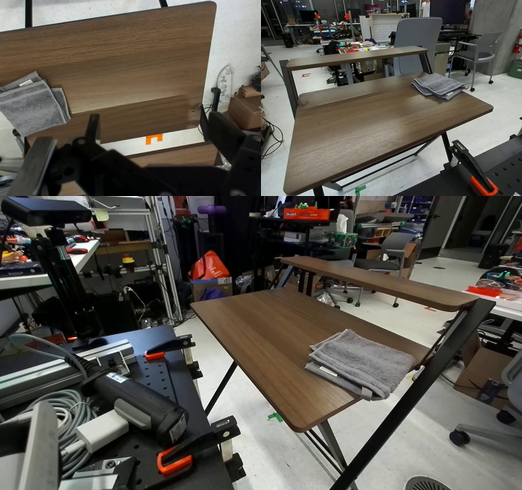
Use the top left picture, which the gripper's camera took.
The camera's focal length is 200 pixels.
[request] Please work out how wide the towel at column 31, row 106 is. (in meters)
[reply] 0.183 meters
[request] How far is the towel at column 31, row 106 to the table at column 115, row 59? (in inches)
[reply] 11.0 inches
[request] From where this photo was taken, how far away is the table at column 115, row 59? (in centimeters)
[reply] 55.0 centimeters
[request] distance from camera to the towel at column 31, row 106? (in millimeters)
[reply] 579 millimeters
